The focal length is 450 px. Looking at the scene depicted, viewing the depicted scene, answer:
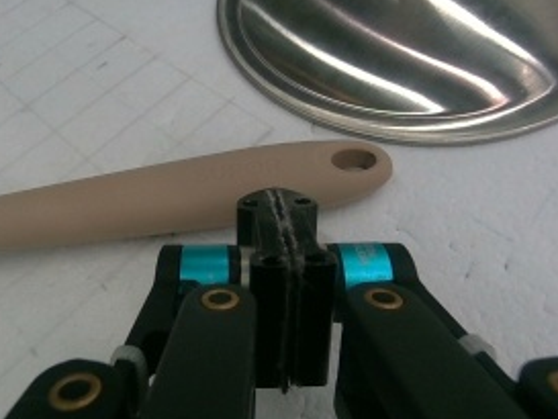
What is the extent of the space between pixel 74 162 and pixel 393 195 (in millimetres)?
100

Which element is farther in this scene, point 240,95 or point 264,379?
point 240,95

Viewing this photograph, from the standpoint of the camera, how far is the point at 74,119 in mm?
149

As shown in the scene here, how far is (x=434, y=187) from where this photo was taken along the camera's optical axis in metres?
0.133

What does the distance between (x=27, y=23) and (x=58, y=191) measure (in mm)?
117

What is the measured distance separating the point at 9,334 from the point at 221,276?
74 mm

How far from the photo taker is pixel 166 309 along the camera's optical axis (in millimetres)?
70

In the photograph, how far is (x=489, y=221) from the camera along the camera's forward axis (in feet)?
0.416

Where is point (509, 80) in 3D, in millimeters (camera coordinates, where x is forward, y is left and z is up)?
(143, -69, 39)

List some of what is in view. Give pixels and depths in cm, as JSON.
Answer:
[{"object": "wooden spatula", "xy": [103, 211], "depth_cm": 10.2}]

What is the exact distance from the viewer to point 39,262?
12.1 cm

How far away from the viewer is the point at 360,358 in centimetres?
6.3

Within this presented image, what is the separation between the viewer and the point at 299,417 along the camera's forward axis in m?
0.100

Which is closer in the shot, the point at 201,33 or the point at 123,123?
the point at 123,123

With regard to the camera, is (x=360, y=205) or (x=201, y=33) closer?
(x=360, y=205)

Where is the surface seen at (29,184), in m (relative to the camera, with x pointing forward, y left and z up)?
(0.135, 0.081, 0.008)

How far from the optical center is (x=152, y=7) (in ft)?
0.596

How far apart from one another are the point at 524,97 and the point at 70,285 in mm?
143
